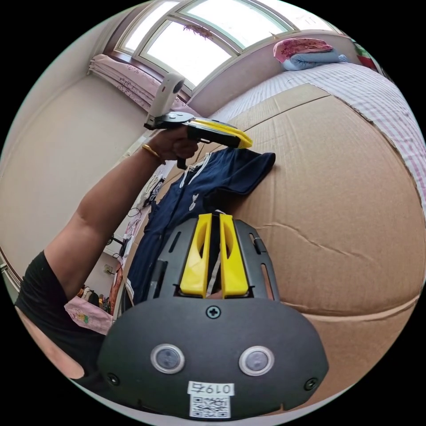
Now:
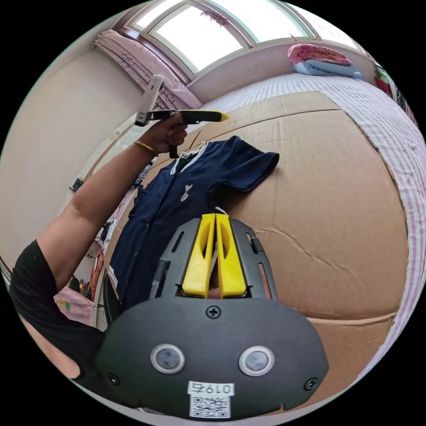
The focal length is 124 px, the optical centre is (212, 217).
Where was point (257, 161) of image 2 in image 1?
[255, 163]
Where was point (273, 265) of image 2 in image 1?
[277, 260]
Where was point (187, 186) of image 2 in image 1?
[194, 196]
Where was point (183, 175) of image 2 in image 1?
[191, 186]
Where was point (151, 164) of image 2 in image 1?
[163, 181]
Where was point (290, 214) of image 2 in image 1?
[291, 205]
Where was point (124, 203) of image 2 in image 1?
[140, 220]
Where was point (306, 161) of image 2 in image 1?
[302, 151]
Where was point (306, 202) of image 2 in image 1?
[306, 190]
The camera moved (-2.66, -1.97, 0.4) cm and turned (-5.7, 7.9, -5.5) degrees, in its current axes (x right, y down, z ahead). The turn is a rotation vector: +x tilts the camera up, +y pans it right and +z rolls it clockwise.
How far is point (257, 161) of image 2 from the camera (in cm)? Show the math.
Same point in image 1: (255, 163)
Lens distortion: too large to triangulate
Estimated depth: about 25.4 cm
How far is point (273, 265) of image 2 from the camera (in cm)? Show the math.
Same point in image 1: (277, 260)
Lens distortion: too large to triangulate
Estimated depth: about 15.8 cm
